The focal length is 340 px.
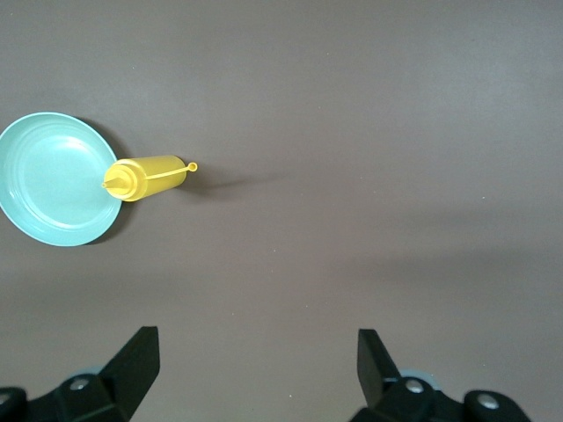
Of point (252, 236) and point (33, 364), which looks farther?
point (33, 364)

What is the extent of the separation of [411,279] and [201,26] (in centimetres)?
48.4

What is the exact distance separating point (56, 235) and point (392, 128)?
53.3 cm

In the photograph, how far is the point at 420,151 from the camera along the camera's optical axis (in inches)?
19.35

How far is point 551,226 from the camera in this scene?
504 millimetres

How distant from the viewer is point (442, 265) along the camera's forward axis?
0.523 meters

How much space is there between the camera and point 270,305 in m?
0.549

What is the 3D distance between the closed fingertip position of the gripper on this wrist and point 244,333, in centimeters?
42.5

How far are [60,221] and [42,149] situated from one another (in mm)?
112

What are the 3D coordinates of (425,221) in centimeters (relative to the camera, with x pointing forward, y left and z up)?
(51.1, -21.3, -1.3)

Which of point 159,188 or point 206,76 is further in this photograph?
point 206,76

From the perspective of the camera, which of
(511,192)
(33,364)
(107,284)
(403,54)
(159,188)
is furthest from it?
(33,364)

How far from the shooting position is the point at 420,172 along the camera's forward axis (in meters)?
0.497

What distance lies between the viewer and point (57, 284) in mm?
559

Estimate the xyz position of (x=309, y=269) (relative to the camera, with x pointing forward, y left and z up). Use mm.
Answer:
(533, -40, -89)

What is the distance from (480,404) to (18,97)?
646 mm

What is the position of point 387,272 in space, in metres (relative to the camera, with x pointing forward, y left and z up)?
(0.529, -0.161, -0.093)

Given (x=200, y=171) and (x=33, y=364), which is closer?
(x=200, y=171)

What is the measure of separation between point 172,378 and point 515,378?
57.6 cm

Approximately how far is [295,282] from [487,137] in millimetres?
355

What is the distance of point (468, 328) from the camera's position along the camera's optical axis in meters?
0.542

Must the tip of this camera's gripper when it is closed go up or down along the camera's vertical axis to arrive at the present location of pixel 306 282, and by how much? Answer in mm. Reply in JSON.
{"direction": "down", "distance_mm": 51}

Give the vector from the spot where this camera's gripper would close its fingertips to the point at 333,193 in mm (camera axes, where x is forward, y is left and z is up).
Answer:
(344, -85, 88)

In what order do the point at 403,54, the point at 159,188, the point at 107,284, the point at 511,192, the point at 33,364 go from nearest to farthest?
the point at 159,188
the point at 403,54
the point at 511,192
the point at 107,284
the point at 33,364

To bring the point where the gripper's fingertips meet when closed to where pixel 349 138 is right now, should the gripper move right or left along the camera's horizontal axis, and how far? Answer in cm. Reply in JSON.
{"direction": "right", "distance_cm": 10.6}

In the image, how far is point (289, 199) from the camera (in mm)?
511

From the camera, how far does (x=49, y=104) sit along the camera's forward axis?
0.500 meters
